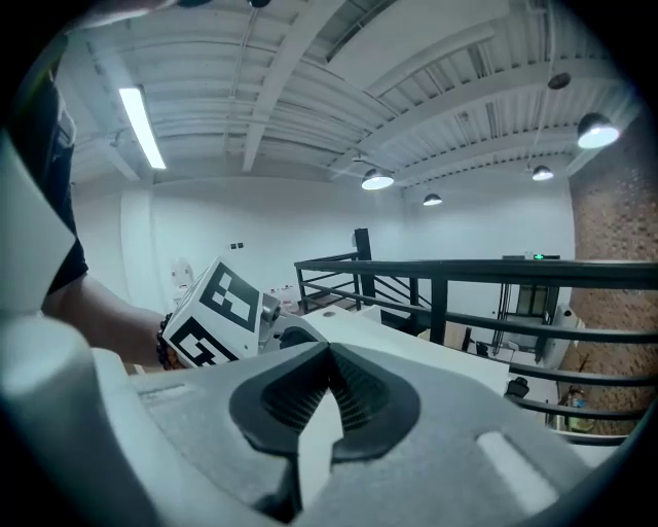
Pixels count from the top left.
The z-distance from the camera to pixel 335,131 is 2.2 meters.
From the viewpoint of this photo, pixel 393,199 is 5.0 meters away.
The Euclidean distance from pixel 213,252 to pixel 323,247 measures 2.3 meters.
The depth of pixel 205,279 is 0.1 meters.
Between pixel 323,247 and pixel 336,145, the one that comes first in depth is pixel 336,145.
